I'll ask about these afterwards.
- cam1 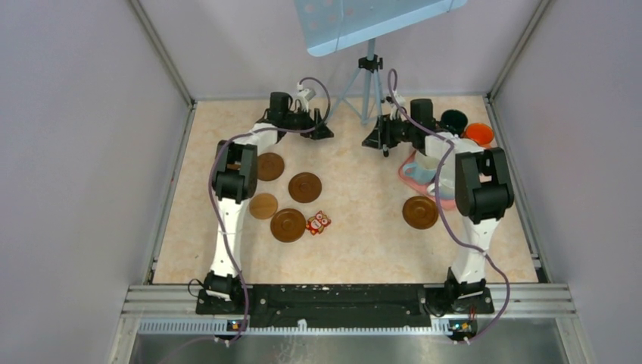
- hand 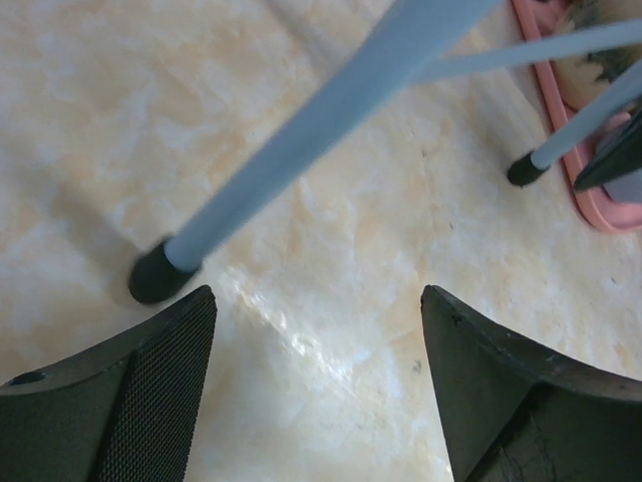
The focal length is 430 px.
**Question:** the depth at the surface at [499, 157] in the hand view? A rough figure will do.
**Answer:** The depth is 0.30 m.

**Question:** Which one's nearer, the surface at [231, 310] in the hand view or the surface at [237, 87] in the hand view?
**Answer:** It looks like the surface at [231, 310] in the hand view is nearer.

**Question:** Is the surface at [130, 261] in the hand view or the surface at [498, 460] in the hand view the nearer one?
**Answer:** The surface at [498, 460] in the hand view is closest.

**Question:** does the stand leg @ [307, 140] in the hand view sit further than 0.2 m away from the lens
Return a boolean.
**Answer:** False

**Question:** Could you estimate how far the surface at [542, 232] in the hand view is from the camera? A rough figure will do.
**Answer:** That's 0.31 m.

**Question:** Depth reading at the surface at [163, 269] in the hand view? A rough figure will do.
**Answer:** It's about 0.15 m away.

